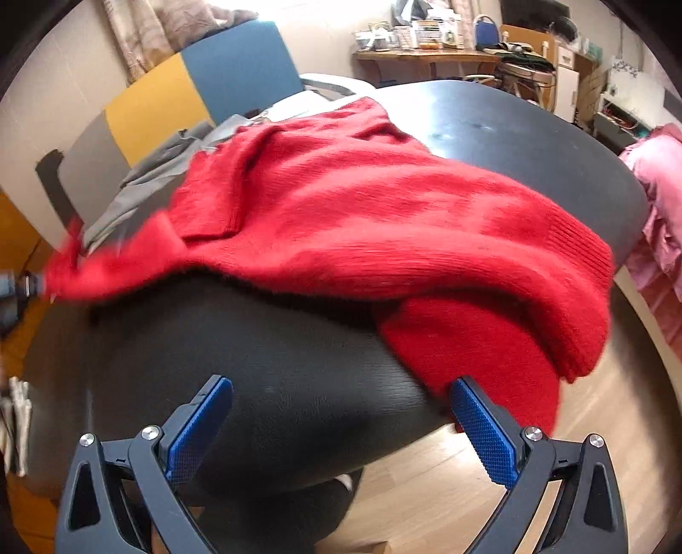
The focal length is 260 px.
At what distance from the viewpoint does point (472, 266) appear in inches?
3.96

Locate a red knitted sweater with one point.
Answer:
[362, 221]

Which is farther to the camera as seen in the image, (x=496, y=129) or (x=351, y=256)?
(x=496, y=129)

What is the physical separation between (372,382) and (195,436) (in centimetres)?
9.5

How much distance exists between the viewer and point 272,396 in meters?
0.147

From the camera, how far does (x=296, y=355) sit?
0.158 m

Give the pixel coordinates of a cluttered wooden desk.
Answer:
(426, 55)

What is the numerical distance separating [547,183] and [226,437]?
35.0cm

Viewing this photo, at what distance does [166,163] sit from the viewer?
0.673m

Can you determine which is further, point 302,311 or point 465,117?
point 465,117

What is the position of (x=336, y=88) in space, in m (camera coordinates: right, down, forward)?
(-0.009, -0.598, 0.564)

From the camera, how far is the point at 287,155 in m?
0.211

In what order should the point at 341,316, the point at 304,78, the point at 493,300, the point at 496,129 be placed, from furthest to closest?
the point at 304,78, the point at 496,129, the point at 341,316, the point at 493,300

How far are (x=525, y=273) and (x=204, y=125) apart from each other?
1031 millimetres

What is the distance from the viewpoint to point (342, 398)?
0.452 ft

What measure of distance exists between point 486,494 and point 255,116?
130.0 centimetres

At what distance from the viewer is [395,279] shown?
0.116m

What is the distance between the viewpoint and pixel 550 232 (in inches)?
4.69

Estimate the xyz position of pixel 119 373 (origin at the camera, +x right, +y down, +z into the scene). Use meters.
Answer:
(-0.226, 0.076, 0.192)

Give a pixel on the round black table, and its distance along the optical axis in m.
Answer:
(277, 362), 0.159 m
